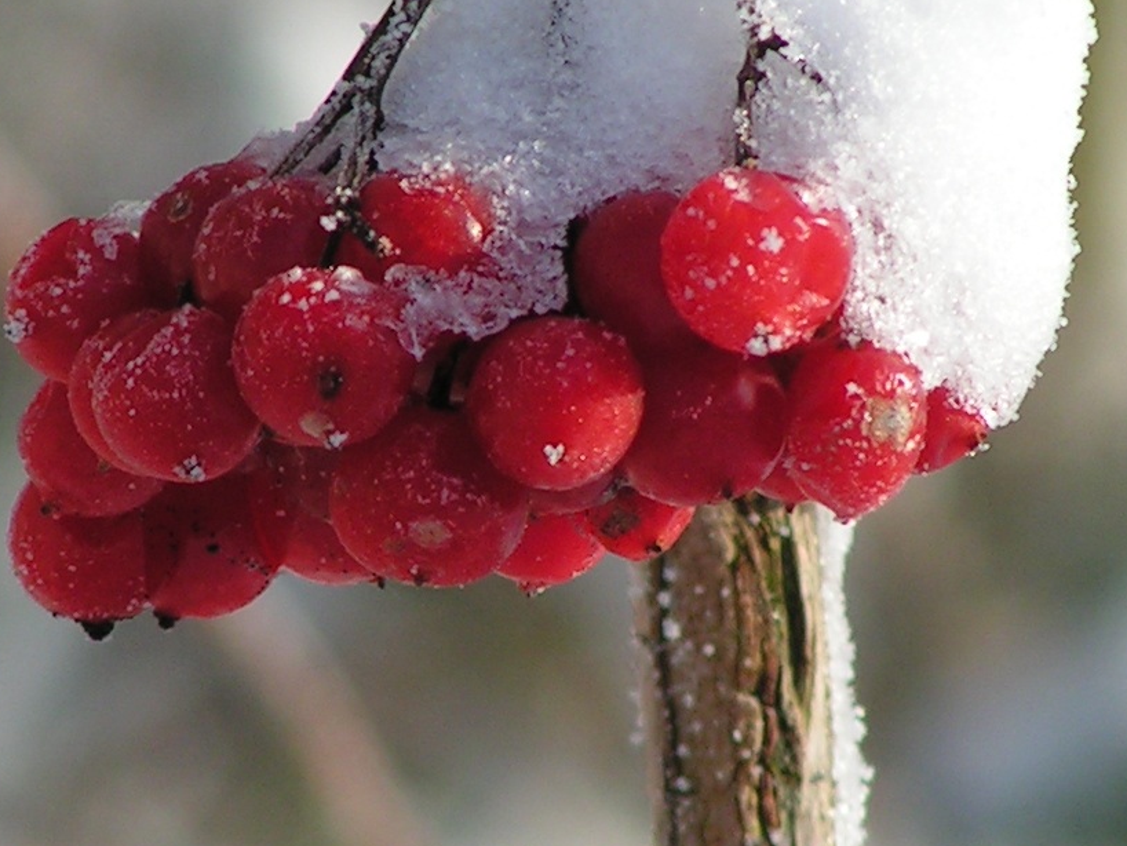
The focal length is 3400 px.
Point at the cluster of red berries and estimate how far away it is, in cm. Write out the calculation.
Location: (414, 430)
Opposite edges: (24, 412), (938, 387)
Size in the image = √((938 - 24)² + (412 - 387)²) = 914 px
Real size ≈ 4.0 cm
Distance from the camera = focal length · real size / size in the image = 3400 · 4.0 / 914 = 14.9 cm
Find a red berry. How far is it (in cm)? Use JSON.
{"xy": [425, 503], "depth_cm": 14.9}
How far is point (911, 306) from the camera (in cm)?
15.5
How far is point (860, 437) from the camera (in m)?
0.148
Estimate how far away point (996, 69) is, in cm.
15.9
